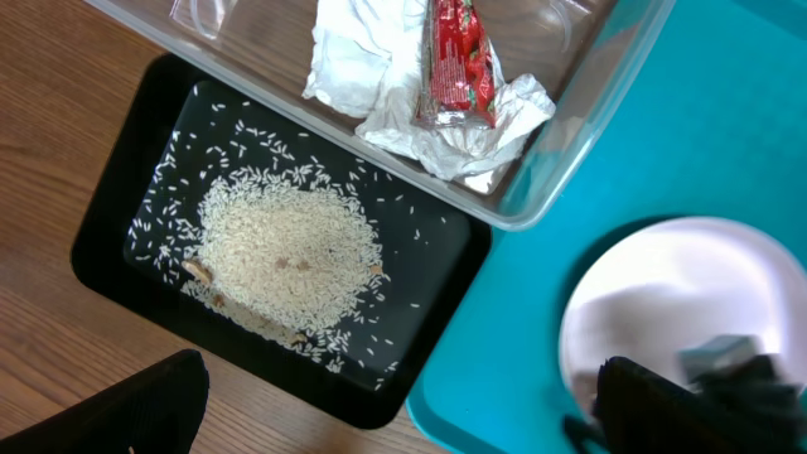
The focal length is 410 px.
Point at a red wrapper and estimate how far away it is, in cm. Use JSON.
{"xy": [458, 90], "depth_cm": 26.3}
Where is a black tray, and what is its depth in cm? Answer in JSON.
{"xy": [433, 269], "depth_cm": 32.6}
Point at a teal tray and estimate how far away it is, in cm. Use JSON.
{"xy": [699, 155], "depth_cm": 30.7}
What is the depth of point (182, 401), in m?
0.085
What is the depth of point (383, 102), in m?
0.289
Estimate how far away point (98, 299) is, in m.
0.344
